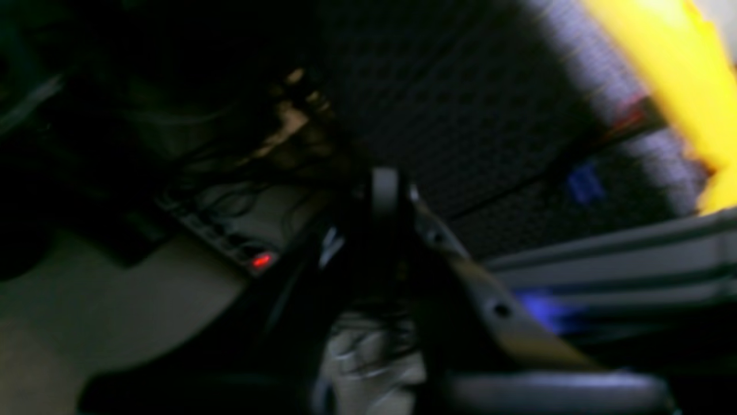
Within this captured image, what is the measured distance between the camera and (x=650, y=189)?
0.917 ft
